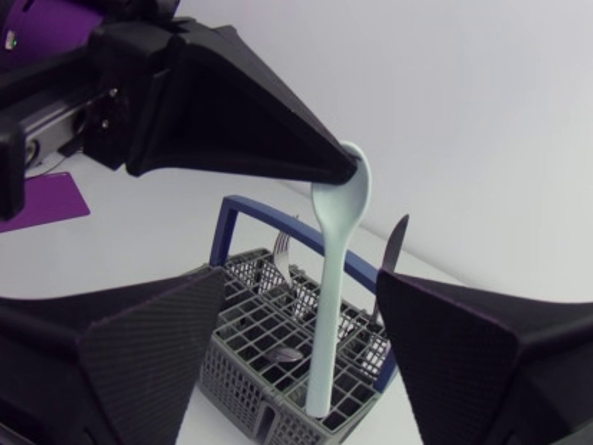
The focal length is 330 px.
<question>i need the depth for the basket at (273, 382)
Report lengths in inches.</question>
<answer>9.8 in</answer>
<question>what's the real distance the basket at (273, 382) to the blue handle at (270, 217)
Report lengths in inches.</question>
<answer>5.7 in</answer>
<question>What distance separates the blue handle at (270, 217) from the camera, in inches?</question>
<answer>11.4 in</answer>
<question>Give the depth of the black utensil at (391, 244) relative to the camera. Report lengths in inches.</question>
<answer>12.7 in</answer>
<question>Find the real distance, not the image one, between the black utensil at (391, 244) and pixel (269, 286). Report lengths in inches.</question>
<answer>5.5 in</answer>
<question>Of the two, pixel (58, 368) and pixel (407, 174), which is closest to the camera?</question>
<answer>pixel (58, 368)</answer>
